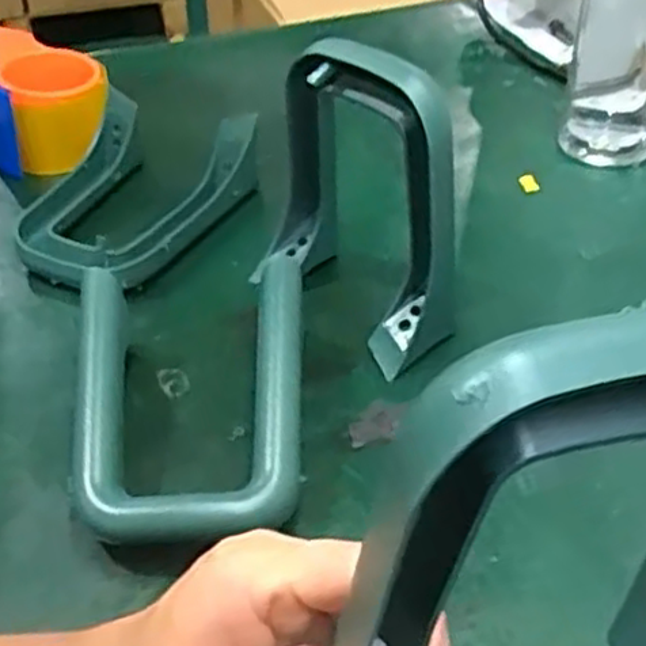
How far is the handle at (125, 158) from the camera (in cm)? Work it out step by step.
Edges: (45, 192), (252, 192)
True size ≈ 14.4 cm
Size in the image = 252 − 45 = 207 px
Focal length ≈ 880 px
Depth = focal length × true size / size in the image = 880 × 14.4 / 207 = 61.2 cm
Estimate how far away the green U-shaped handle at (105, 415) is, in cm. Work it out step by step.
Edges: (109, 271), (111, 542)
True size ≈ 13.9 cm
Size in the image = √((111 − 109)² + (542 − 271)²) = 271 px
Depth = focal length × true size / size in the image = 880 × 13.9 / 271 = 45.1 cm
